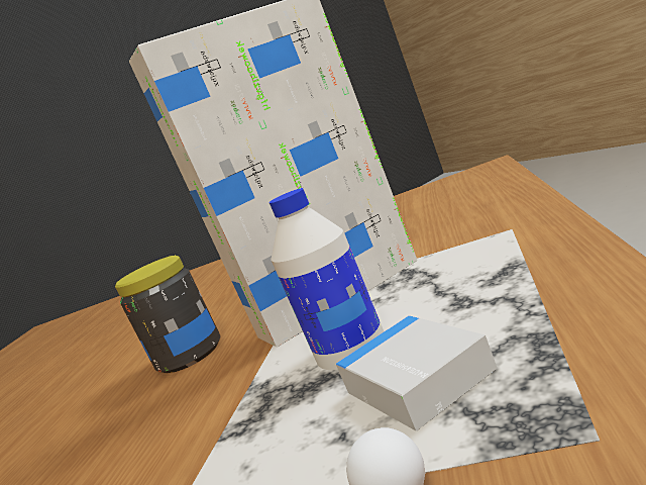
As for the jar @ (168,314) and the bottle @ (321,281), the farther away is the jar.
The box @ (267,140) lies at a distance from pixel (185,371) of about 259mm.
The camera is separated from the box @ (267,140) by 528mm.
